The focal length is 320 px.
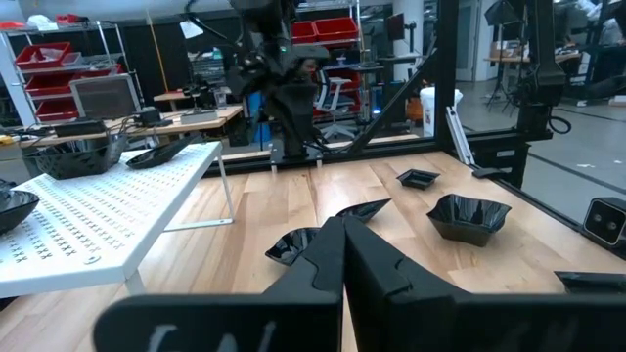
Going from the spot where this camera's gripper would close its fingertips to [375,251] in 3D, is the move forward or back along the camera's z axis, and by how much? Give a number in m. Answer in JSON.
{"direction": "back", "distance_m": 0.033}

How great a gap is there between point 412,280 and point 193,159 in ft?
1.241

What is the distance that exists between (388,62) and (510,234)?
3.511 metres

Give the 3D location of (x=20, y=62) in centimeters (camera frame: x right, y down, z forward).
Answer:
(-315.3, -125.1, 334.9)

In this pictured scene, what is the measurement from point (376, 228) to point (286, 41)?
300 millimetres

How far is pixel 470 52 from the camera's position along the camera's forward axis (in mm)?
4283

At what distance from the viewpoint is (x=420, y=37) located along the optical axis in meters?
3.624

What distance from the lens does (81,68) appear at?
3428 mm

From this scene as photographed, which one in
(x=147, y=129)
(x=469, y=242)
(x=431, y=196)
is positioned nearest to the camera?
(x=469, y=242)

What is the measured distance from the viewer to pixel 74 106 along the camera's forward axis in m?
3.535

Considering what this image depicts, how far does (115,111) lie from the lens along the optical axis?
268.8 cm

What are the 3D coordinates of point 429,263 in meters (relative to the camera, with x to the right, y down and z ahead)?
(0.135, 0.099, 0.372)

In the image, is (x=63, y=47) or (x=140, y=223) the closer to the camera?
(x=140, y=223)

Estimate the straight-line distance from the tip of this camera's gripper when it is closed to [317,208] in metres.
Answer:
0.436

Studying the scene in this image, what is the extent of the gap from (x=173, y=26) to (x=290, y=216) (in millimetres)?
4150

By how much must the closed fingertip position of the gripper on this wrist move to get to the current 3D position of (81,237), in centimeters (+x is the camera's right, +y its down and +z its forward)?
(-18.4, 2.4, 12.3)

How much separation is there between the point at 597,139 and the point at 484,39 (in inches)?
76.61

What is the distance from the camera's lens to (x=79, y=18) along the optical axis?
3.499 meters

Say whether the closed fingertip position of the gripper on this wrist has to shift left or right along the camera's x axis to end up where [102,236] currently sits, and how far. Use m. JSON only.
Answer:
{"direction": "left", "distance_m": 0.167}

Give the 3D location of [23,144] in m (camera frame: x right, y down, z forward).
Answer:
(-1.738, -0.209, 1.867)

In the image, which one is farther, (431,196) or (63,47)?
(63,47)

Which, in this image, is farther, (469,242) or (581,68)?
(581,68)

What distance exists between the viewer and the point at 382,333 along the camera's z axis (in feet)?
0.209

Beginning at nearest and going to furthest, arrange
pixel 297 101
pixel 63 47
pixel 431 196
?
pixel 297 101, pixel 431 196, pixel 63 47

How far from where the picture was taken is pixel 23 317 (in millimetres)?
346

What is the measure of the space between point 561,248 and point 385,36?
3905 millimetres

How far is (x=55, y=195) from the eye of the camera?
32.6 centimetres
